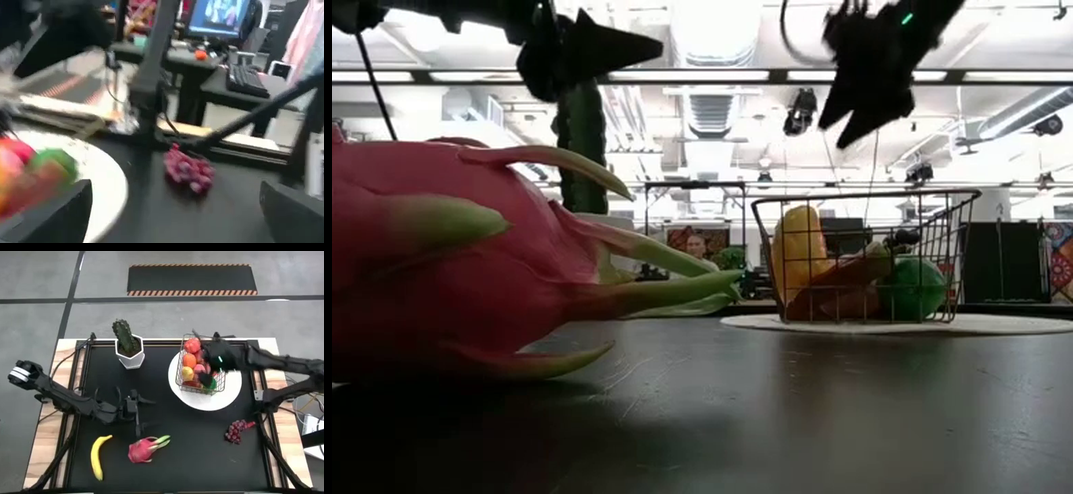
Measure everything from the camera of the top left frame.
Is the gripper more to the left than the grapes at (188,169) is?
yes

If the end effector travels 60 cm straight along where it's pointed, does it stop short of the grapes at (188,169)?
no

